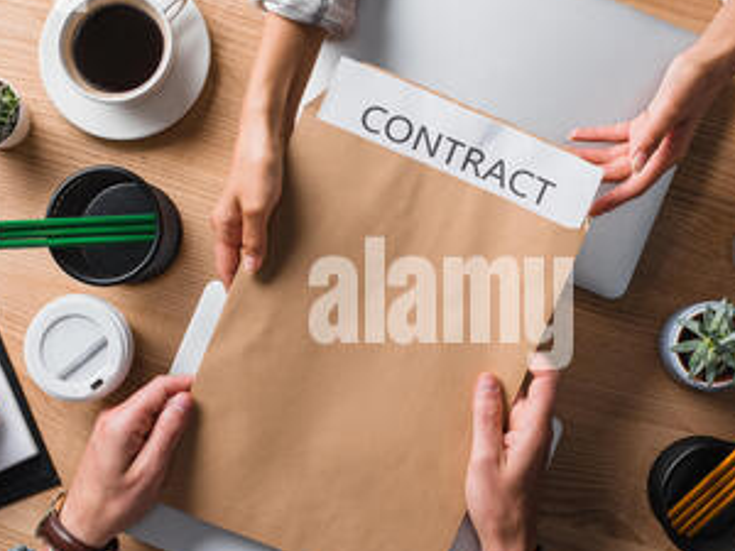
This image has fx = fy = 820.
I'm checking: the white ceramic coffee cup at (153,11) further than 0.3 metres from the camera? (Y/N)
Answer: Y
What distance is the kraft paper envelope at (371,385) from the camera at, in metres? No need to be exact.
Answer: Depth: 0.63 metres.
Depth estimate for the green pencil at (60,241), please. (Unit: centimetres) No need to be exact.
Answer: Close to 65 centimetres.
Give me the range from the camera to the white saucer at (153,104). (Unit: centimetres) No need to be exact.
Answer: 69 centimetres from the camera.
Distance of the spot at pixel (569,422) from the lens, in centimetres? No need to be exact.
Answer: Roughly 72 centimetres from the viewpoint.
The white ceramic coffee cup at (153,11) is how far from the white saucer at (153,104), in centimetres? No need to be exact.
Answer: Just about 7 centimetres.
